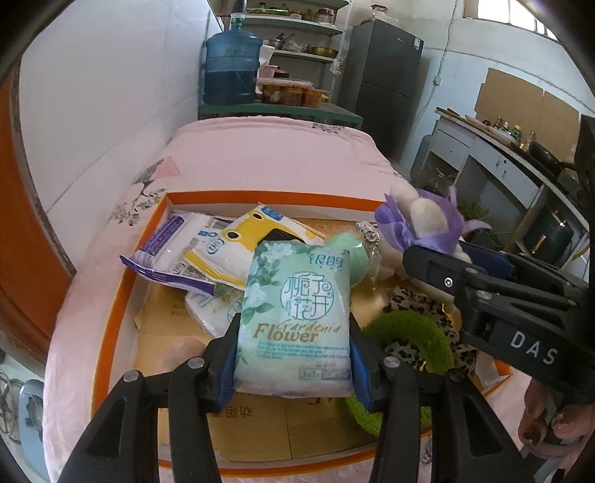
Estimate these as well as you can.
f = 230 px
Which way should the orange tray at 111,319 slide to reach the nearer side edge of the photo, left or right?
Left.
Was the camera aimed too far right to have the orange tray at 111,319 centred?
Yes.
